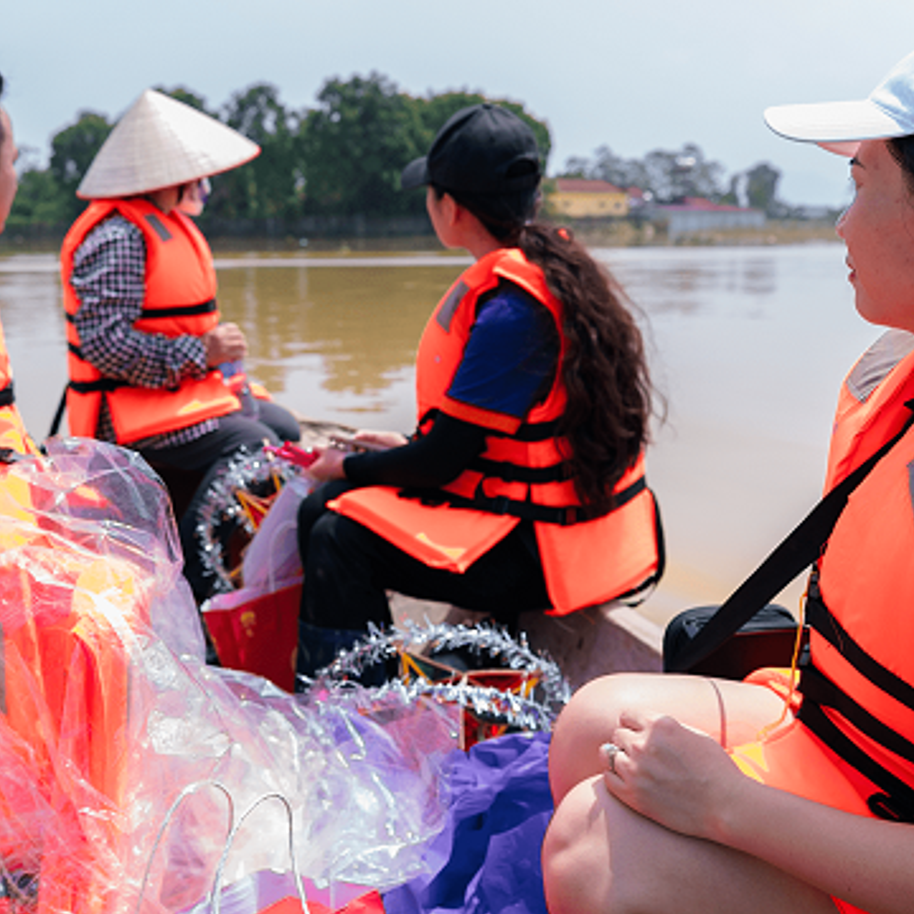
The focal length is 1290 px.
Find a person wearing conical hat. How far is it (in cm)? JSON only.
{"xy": [158, 305], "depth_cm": 269.9}
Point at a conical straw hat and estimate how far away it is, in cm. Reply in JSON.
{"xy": [163, 148], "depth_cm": 273.8}
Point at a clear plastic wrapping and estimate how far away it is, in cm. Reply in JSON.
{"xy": [95, 719], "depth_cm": 144.7}
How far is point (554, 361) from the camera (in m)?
1.997
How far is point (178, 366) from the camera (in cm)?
265.1
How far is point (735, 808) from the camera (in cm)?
108.3
